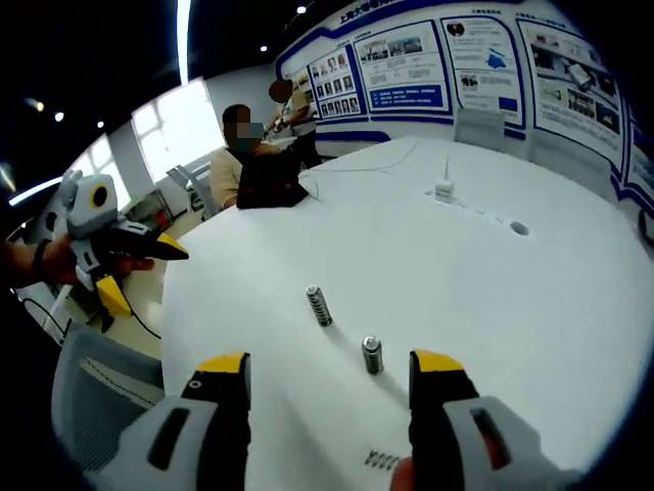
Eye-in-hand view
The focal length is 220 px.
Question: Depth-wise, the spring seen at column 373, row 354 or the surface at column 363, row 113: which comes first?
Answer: The spring seen at column 373, row 354

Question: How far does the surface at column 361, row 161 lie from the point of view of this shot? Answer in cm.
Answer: 69.8 centimetres

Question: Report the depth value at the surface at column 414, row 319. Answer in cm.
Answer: 21.2 centimetres

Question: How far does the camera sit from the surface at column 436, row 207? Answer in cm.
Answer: 37.4 centimetres

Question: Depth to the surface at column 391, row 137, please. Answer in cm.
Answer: 232.0 centimetres

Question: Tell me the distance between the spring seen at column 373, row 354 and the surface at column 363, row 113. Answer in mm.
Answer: 3008 millimetres

